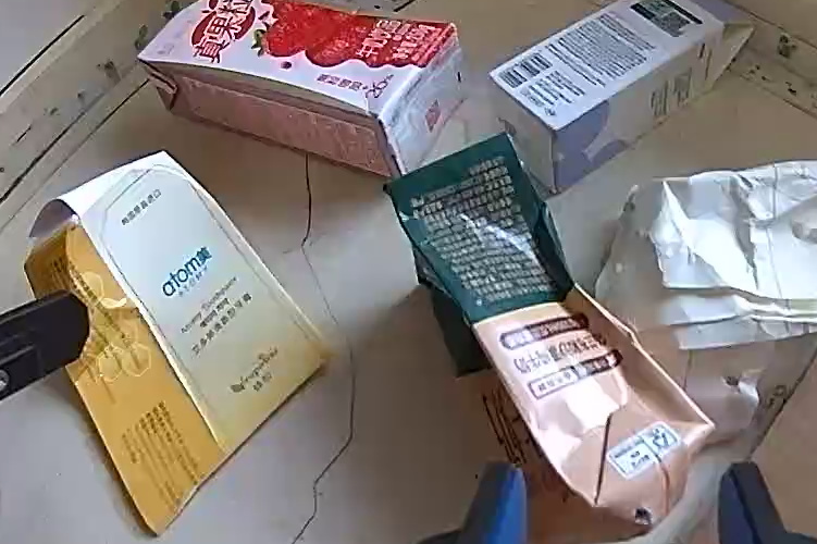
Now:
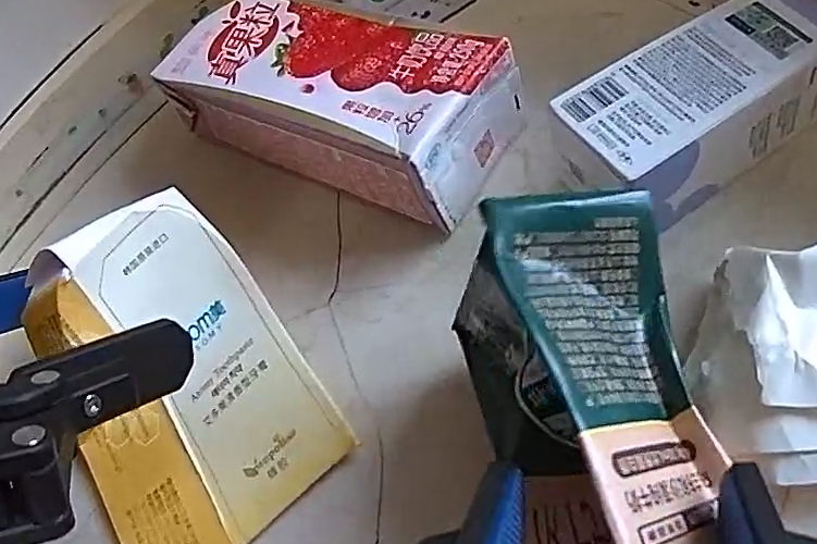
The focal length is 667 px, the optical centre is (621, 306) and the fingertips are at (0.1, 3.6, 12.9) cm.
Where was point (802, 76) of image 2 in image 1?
[693, 51]
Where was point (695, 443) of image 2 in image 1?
[590, 316]
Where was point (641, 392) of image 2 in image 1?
[532, 285]
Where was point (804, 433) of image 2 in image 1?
[698, 308]
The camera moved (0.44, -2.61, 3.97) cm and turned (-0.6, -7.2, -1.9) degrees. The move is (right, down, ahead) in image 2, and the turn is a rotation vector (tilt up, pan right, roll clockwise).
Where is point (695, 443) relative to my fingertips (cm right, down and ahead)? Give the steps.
Same point in image 1: (590, 316)
Lens distortion: small
Without the rotation = (590, 316) rotated by (0.6, 7.2, 1.9) degrees = (674, 309)
Parallax in y = 309 - 443 = -134 px
Pixels from centre = 309 - 306 = 3 px
Depth = (focal length * move down - pixels from centre * move ahead) / parallax = (667 * (-2.61) - 3 * 3.97) / (-134) = (-1740.87 - 11.91) / (-134) = -1752.78 / (-134) = 13.1 cm
Right of the camera = (x - centre x) * depth / focal length = (695 - 621) * 13.1 / 667 = 1.5 cm
Down from the camera = (y - centre y) * depth / focal length = (443 - 306) * 13.1 / 667 = 2.7 cm
Offset = (right, down, depth) - fingertips = (1.5, 2.7, 13.1) - (0.1, 3.6, 12.9) = (1.4, -0.9, 0.2) cm
Would closing now pinch that exact spot? yes
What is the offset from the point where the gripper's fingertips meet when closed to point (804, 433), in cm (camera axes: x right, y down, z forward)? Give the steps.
Same point in image 1: (698, 308)
Lens distortion: small
Without the rotation = (698, 308) rotated by (0.6, 7.2, 1.9) degrees = (785, 305)
Parallax in y = 305 - 433 = -128 px
Pixels from centre = 305 - 306 = -1 px
Depth = (focal length * move down - pixels from centre * move ahead) / parallax = (667 * (-2.61) - (-1) * 3.97) / (-128) = (-1740.87 - (-3.97)) / (-128) = -1736.9 / (-128) = 13.6 cm
Right of the camera ~ 3.9 cm
Down from the camera ~ 2.7 cm
Offset = (right, down, depth) - fingertips = (3.9, 2.7, 13.6) - (0.1, 3.6, 12.9) = (3.8, -0.9, 0.7) cm
Would closing now pinch that exact spot? maybe
